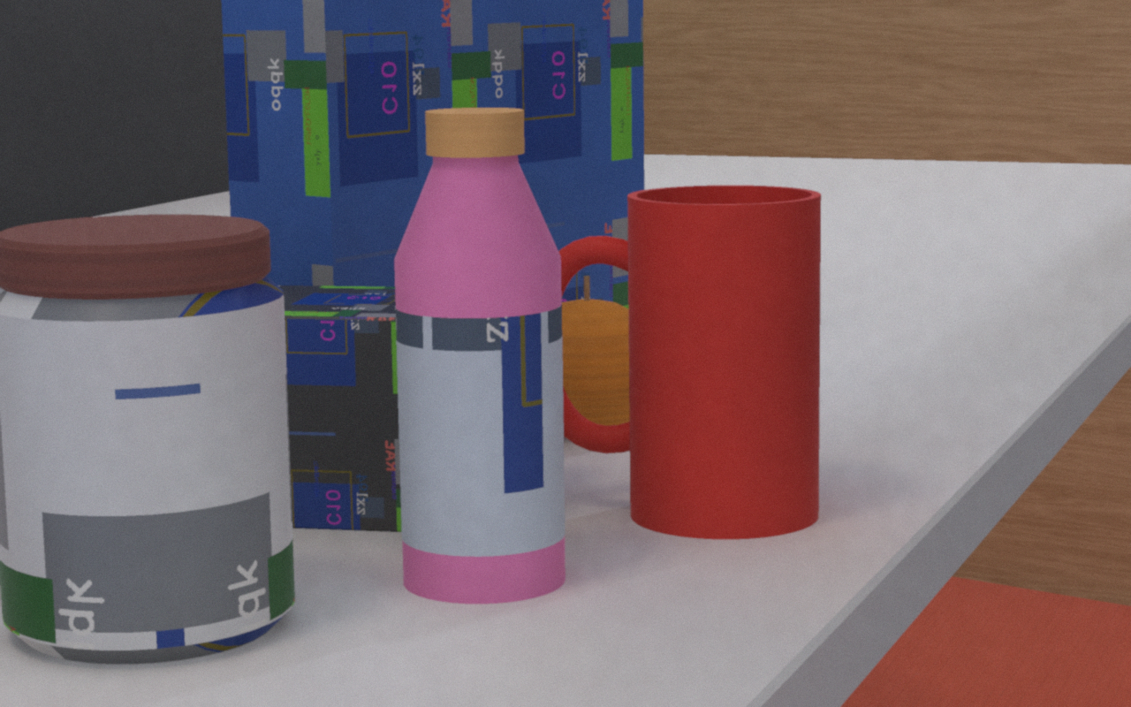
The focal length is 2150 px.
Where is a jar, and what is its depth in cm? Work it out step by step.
Position in the image: (142, 437)
Edges: (133, 214), (150, 662)
Apparent size = √((150 − 133)² + (662 − 214)²) = 448 px
Real size ≈ 13.2 cm
Depth = focal length × real size / apparent size = 2150 × 13.2 / 448 = 63.3 cm
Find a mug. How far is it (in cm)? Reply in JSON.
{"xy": [717, 359], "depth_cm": 71.5}
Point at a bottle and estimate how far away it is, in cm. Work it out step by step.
Position in the image: (480, 372)
Edges: (474, 107), (484, 603)
Apparent size = √((484 − 474)² + (603 − 107)²) = 496 px
Real size ≈ 15.0 cm
Depth = focal length × real size / apparent size = 2150 × 15.0 / 496 = 65.0 cm
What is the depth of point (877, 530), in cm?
73.4
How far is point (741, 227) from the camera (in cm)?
70.7
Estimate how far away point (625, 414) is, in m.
0.87
